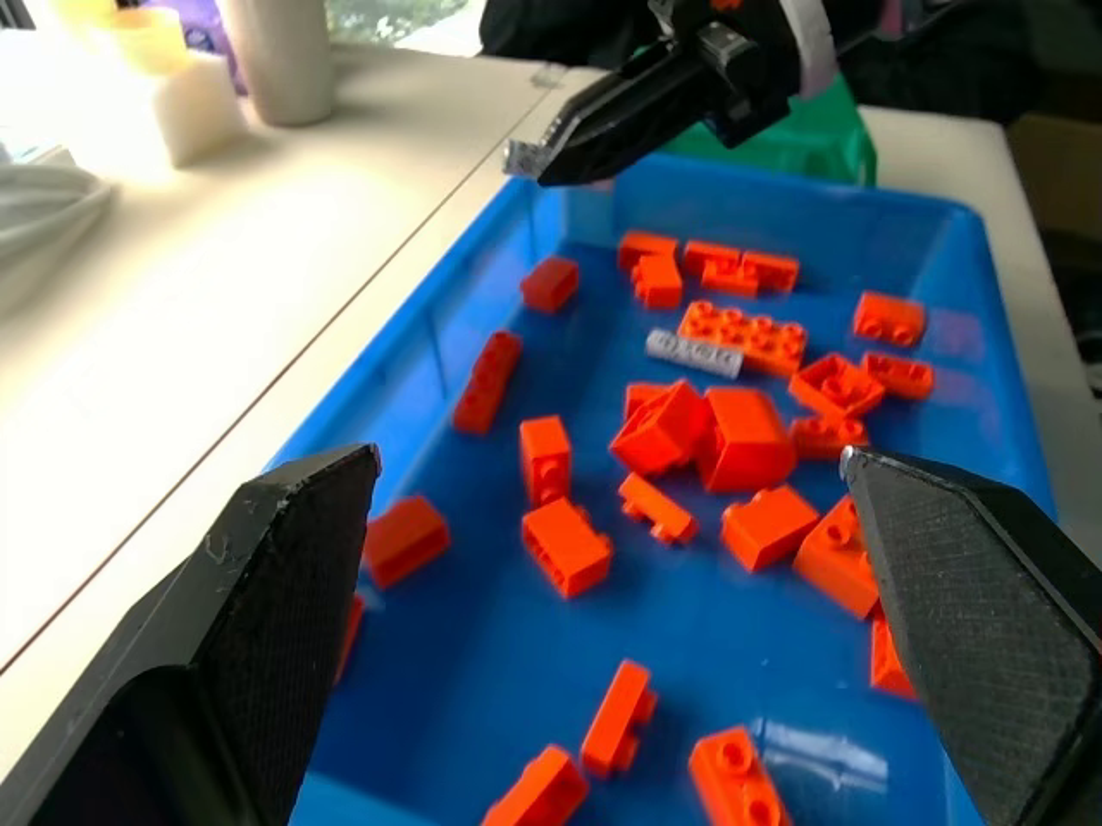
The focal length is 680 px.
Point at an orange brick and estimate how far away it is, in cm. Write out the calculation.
Location: (610, 747)
Opposite edges: (596, 776), (647, 670)
Span in pixels = √((647 − 596)² + (776 − 670)²) = 118 px
Physical span ≈ 3.2 cm
Depth = focal length × physical span ÷ span in pixels = 680 × 3.2 ÷ 118 = 18.4 cm
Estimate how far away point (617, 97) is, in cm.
23.7
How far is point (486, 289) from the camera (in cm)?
31.2
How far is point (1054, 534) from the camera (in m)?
0.07
